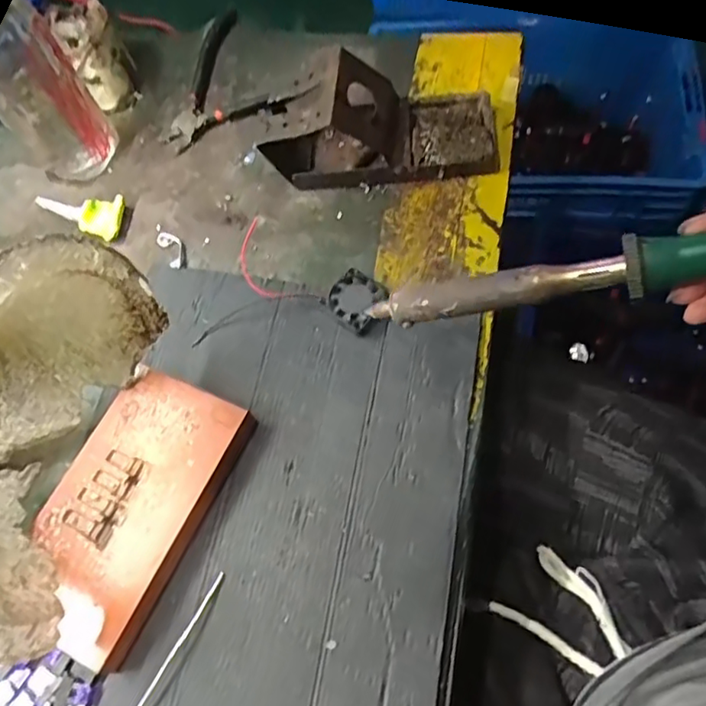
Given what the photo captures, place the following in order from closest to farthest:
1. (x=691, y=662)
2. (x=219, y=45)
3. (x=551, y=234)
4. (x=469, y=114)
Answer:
(x=691, y=662) < (x=469, y=114) < (x=219, y=45) < (x=551, y=234)

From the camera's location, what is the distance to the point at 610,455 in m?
0.420

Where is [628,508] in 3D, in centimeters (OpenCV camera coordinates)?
(18.6, 10.5, 41.0)

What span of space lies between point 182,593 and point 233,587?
3.2 cm

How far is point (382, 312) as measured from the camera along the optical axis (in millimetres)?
345

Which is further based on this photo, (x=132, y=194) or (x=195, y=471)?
(x=132, y=194)

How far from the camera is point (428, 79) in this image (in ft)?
1.712

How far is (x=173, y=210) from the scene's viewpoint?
507mm

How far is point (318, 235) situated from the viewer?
1.563 ft

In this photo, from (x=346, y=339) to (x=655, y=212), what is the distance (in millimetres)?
771

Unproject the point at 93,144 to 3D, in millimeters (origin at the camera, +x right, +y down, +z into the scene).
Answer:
(-221, -177, 516)

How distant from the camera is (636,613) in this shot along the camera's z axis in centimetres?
39.0

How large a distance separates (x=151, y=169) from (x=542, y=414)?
38.6 centimetres

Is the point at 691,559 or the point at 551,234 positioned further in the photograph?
the point at 551,234

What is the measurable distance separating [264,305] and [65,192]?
0.232m

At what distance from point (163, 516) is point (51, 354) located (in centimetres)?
13.0

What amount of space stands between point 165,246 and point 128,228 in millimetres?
49

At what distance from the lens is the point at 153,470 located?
38.7 centimetres

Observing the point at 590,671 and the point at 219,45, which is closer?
the point at 590,671

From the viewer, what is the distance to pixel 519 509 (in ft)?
1.509

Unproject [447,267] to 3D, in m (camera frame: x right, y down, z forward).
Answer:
(0.069, -0.063, 0.445)

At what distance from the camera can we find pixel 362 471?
0.386 m

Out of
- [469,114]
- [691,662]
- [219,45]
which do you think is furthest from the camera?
[219,45]
